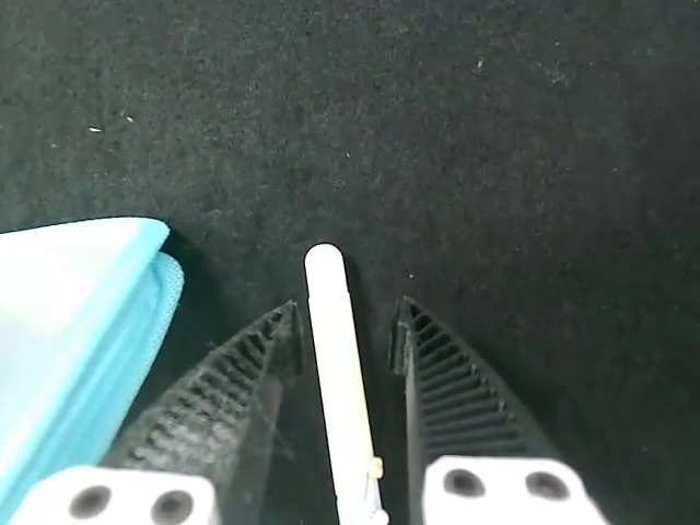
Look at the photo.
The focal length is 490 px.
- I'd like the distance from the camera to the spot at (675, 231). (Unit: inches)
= 5.4
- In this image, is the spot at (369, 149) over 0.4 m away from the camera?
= No
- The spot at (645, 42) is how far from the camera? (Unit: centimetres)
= 14.7
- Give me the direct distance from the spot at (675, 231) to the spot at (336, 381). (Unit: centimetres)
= 10.4
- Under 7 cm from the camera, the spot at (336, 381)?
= No
